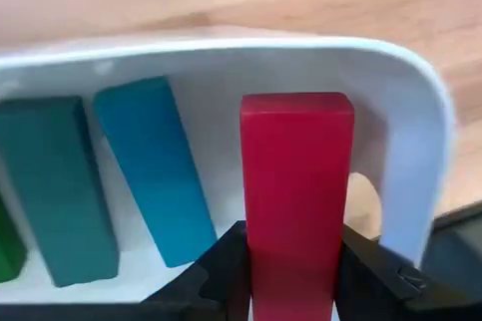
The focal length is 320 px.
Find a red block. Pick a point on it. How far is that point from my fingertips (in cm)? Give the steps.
Where the fingertips would meet: at (291, 235), depth ≈ 11.0 cm
Red block: at (295, 204), depth ≈ 7.9 cm
Ahead = object depth − fingertip depth = 7.9 − 11.0 = -3.1 cm
Right of the fingertips ≈ -0.2 cm
Down from the fingertips ≈ -1.3 cm
Total distance = √(ahead² + right² + down²) = √((-3.1)² + (-0.2)² + (-1.3)²) = 3.4 cm
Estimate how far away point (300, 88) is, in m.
0.131
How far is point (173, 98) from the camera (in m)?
0.108
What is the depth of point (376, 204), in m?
0.181
